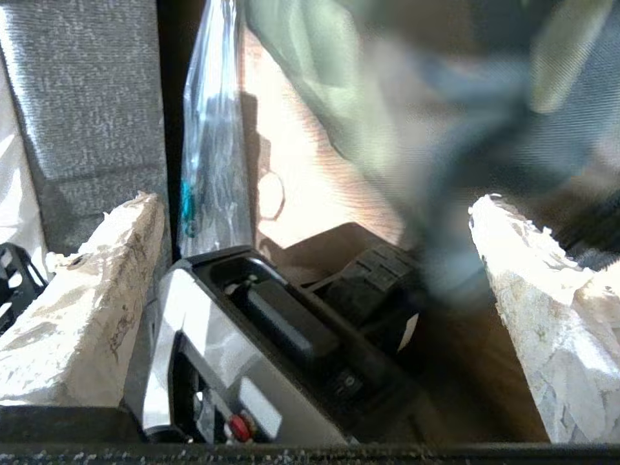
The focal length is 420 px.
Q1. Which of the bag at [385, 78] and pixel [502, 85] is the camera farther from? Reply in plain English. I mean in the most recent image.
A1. Of the pair the bag at [385, 78] and pixel [502, 85], the one farther out is the bag at [385, 78].

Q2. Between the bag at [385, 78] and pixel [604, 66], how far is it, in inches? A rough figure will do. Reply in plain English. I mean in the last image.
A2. Straight-line distance, pixel [604, 66] to the bag at [385, 78]: 4 in.

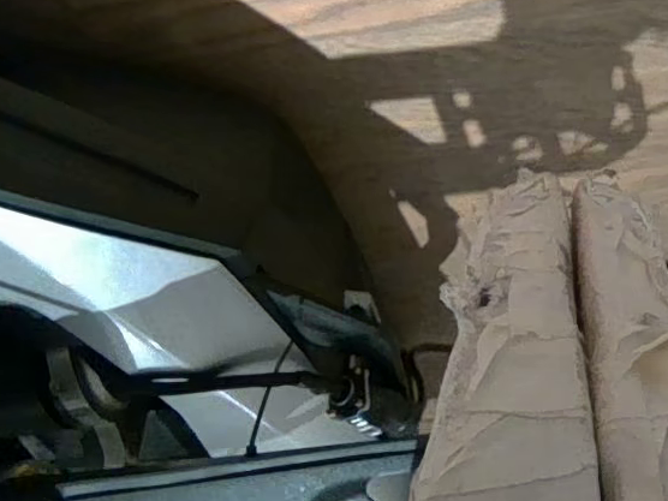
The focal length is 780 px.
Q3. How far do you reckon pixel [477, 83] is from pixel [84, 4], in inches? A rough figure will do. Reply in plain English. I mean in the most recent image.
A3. The straight-line distance between pixel [477, 83] and pixel [84, 4] is 11 in.

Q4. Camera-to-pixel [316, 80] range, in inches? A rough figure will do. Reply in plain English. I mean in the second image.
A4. The camera is separated from pixel [316, 80] by 24 in.

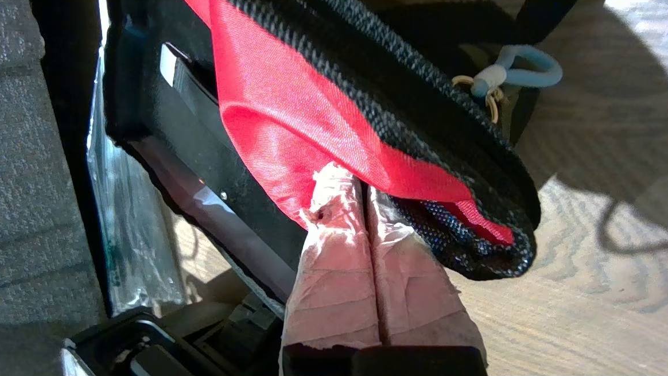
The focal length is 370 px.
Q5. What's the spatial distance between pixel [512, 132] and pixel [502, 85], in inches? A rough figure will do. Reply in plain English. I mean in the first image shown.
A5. The distance from pixel [512, 132] to pixel [502, 85] is 1 in.

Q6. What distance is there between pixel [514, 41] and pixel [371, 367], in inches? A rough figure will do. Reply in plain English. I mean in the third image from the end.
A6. The actual distance between pixel [514, 41] and pixel [371, 367] is close to 9 in.

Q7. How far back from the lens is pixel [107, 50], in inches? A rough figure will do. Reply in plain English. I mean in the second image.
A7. Pixel [107, 50] is at a depth of 24 in.

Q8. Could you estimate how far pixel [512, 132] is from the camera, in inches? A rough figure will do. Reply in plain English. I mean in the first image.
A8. In camera coordinates, pixel [512, 132] has a depth of 9 in.

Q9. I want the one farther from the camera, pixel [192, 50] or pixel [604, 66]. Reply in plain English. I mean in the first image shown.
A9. As for pixel [192, 50] and pixel [604, 66], the farther away is pixel [192, 50].

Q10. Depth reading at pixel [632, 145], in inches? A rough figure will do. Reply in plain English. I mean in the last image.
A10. The depth at pixel [632, 145] is 10 in.

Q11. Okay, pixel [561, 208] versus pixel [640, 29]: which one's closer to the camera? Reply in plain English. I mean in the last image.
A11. Between pixel [640, 29] and pixel [561, 208], the nearer to the camera turns out to be pixel [640, 29].

